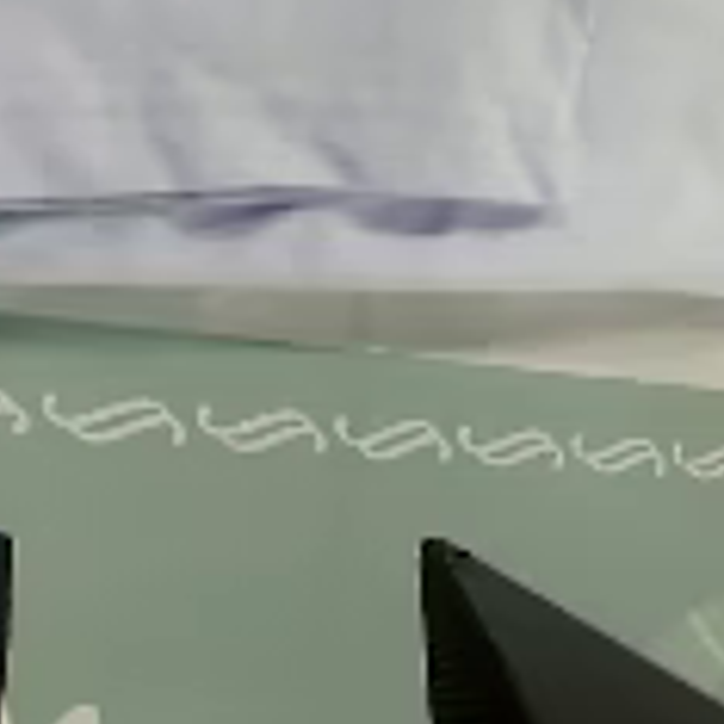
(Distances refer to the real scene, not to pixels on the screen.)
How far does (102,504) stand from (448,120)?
4.70 inches

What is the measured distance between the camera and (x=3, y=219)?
0.916ft

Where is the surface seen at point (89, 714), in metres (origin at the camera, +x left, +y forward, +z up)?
(0.054, 0.293, -0.070)

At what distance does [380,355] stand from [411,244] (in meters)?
0.026

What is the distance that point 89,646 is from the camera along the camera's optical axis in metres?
0.292

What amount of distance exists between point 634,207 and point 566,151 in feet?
0.085

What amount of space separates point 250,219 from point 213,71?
0.103 ft

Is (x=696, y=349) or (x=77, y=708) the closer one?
(x=77, y=708)

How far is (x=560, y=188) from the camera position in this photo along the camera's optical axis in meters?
0.361

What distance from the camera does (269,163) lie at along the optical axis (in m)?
0.313

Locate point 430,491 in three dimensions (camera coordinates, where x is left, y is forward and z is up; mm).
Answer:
(-15, 341, -30)

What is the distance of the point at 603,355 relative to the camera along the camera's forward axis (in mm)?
371

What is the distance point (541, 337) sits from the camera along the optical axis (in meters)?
0.359

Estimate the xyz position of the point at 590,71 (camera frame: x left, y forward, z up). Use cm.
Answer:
(-5.5, 36.5, 7.0)

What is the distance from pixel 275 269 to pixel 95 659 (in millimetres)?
89

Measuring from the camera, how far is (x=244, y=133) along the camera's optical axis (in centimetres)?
31.0

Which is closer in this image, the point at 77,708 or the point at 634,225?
the point at 77,708

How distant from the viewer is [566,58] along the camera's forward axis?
36.1 centimetres

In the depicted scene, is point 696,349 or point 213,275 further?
point 696,349

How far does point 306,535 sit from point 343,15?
0.113 metres

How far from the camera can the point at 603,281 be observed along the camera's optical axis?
0.370 m
